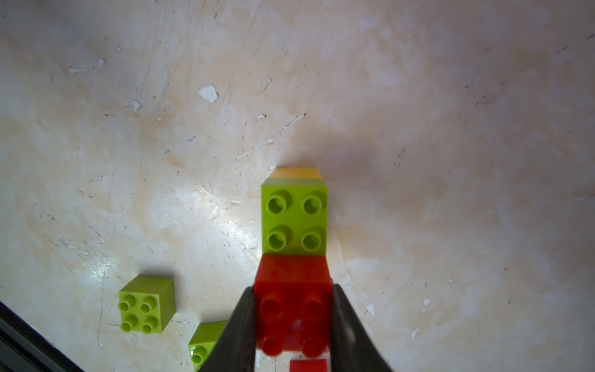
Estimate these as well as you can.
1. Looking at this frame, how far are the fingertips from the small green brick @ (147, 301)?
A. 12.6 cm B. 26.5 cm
A
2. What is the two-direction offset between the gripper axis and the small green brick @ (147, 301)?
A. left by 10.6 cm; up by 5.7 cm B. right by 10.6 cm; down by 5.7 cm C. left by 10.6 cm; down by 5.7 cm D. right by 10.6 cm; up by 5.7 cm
C
